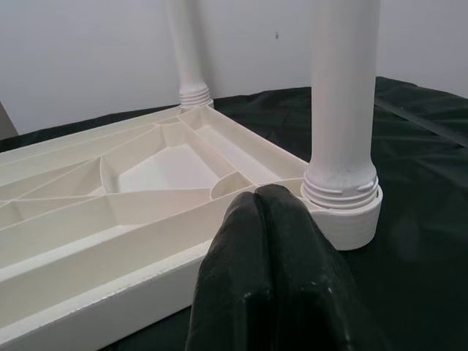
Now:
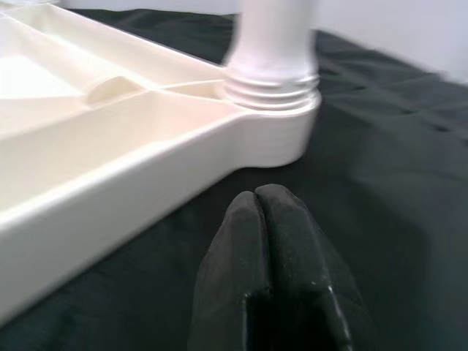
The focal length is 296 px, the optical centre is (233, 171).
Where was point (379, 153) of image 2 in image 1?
[452, 209]
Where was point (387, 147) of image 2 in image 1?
[463, 204]
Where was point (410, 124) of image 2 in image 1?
out of view
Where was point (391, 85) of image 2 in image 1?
out of view
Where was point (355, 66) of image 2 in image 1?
[459, 124]
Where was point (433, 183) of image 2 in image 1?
out of view
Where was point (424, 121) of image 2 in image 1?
out of view
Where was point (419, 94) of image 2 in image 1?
out of view
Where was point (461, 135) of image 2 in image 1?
out of view
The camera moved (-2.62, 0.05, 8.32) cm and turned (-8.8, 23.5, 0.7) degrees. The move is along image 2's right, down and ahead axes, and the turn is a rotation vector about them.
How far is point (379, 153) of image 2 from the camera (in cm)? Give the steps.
Match in image 1: (452, 209)
Lens distortion: small
With the camera's turn undone = (452, 209) rotated by (8.8, -23.5, -0.7) degrees = (301, 159)
Parallax in x = 301 - 379 = -78 px
Pixels from centre = 301 - 233 = 68 px
Depth = (focal length * move right - pixels from centre * move ahead) / parallax = (296 * (-2.62) - 68 * 8.32) / (-78) = (-775.52 - 565.76) / (-78) = -1341.28 / (-78) = 17.2 cm
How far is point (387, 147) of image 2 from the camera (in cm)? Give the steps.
Match in image 1: (463, 204)
Lens distortion: small
With the camera's turn undone = (463, 204) rotated by (8.8, -23.5, -0.7) degrees = (308, 154)
Parallax in x = 308 - 387 = -79 px
Pixels from centre = 308 - 233 = 75 px
Depth = (focal length * move right - pixels from centre * move ahead) / parallax = (296 * (-2.62) - 75 * 8.32) / (-79) = (-775.52 - 624) / (-79) = -1399.52 / (-79) = 17.7 cm
